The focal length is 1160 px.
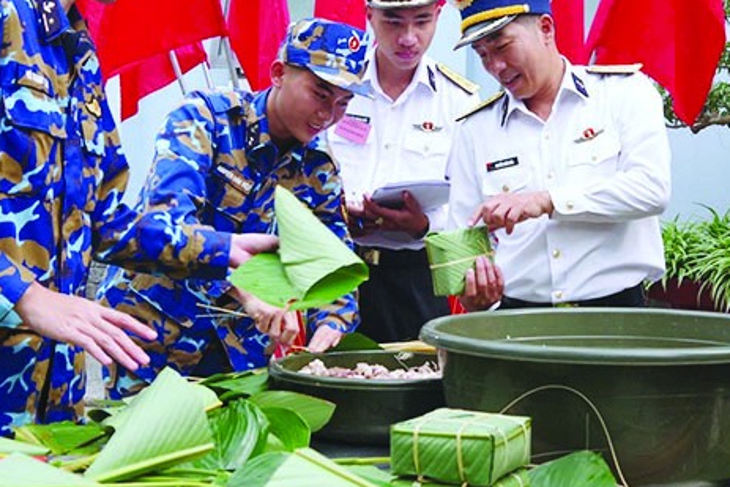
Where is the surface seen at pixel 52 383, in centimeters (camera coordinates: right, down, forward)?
(-55, 25, 220)

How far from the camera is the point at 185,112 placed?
2831mm

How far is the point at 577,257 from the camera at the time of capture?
2.94 meters

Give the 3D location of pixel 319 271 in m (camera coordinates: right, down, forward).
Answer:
(-0.07, 0.04, 1.88)

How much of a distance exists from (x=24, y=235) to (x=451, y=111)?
1811 mm

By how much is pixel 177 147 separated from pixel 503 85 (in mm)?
905

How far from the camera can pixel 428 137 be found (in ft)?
11.7

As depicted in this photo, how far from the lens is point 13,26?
2068 millimetres

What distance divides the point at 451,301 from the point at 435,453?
92.7 inches

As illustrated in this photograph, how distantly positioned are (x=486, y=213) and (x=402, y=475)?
4.88 feet

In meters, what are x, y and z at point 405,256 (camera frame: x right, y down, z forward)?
(0.12, 0.04, 3.36)

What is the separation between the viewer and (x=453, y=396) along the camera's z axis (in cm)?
156

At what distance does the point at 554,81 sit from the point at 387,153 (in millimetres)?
685

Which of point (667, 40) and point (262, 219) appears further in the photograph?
point (667, 40)

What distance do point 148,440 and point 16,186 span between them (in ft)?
3.18

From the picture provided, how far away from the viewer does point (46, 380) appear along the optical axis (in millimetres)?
2178

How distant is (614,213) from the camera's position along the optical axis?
9.32 feet

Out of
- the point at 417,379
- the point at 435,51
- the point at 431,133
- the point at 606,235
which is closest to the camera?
the point at 417,379

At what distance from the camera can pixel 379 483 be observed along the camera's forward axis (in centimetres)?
127

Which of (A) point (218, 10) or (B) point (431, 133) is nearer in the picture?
(B) point (431, 133)

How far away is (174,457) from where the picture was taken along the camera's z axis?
123cm

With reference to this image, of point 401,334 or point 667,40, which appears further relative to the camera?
point 667,40

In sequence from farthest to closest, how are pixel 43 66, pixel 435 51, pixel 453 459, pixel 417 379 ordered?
pixel 435 51
pixel 43 66
pixel 417 379
pixel 453 459
